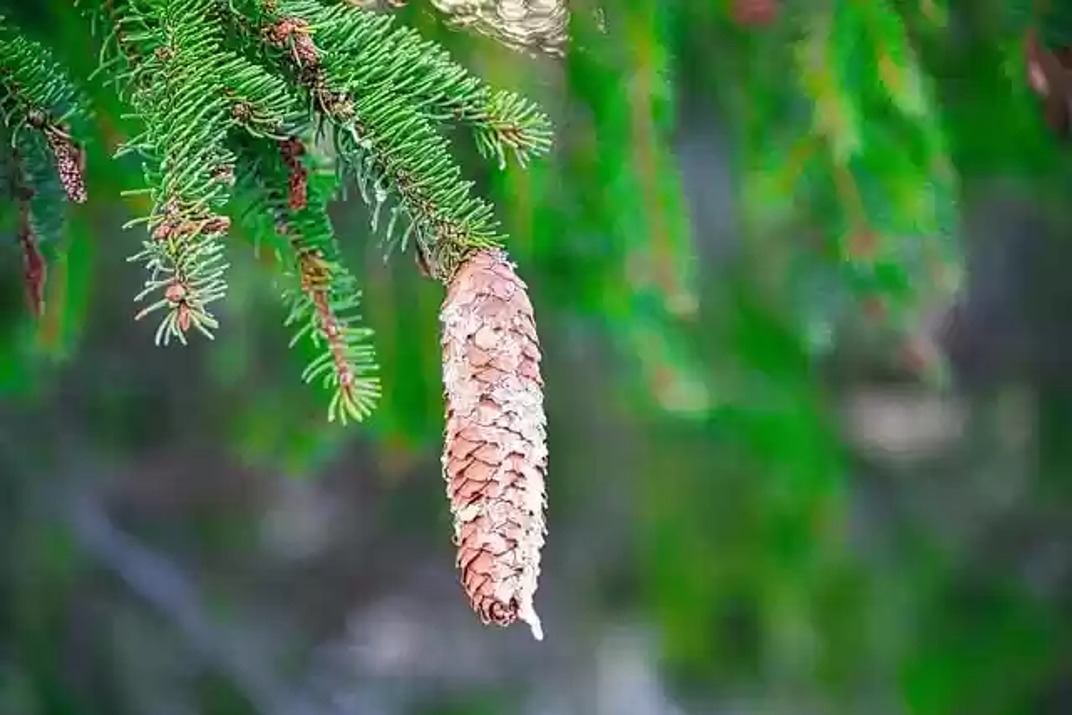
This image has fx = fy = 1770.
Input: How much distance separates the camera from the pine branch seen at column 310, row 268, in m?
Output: 0.669 metres
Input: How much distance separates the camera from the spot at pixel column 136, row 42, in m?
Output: 0.622 metres
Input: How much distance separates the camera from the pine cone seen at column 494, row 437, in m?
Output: 0.595 metres
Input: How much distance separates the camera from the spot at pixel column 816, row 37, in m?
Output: 0.864 metres
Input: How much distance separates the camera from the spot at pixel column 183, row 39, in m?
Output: 0.598 metres
